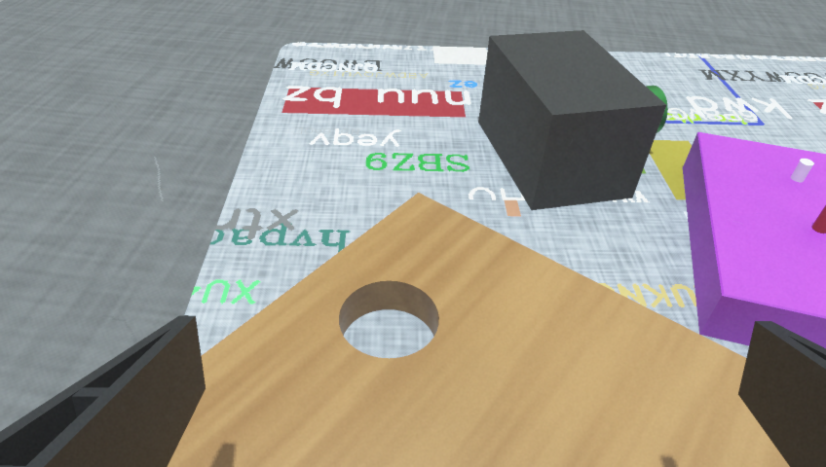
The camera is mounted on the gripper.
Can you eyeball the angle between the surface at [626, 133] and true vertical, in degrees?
0 degrees.
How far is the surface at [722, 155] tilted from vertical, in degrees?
90 degrees.
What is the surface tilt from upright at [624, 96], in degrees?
90 degrees.
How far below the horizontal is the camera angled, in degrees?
41 degrees.
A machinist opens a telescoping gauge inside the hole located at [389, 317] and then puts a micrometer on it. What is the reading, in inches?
1 inch.
